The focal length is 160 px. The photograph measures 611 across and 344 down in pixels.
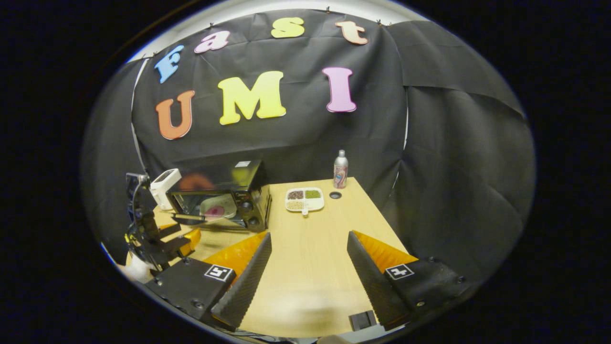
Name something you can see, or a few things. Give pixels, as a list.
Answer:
- oven (220, 196)

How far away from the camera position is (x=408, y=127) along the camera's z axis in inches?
27.20

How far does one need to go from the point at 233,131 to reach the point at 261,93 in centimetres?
26.3

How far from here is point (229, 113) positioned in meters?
0.66

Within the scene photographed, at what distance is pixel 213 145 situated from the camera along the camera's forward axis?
0.71 meters

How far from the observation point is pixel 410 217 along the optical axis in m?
0.73

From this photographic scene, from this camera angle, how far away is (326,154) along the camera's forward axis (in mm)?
794

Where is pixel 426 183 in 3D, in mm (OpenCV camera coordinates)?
(629, 45, 618)

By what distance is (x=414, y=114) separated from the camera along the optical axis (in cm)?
61.9

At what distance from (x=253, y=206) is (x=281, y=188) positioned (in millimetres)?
331

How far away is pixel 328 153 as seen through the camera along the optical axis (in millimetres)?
792

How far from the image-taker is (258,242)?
4.93 inches

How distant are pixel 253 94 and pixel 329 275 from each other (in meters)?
0.88

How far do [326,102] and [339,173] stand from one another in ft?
1.33

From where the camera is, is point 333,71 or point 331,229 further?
point 333,71

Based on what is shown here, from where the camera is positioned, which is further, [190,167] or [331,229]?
[190,167]

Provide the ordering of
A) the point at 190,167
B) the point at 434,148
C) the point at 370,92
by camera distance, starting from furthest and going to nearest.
1. the point at 190,167
2. the point at 370,92
3. the point at 434,148

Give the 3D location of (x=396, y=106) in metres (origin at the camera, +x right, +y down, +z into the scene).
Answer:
(0.503, -0.436, 0.663)
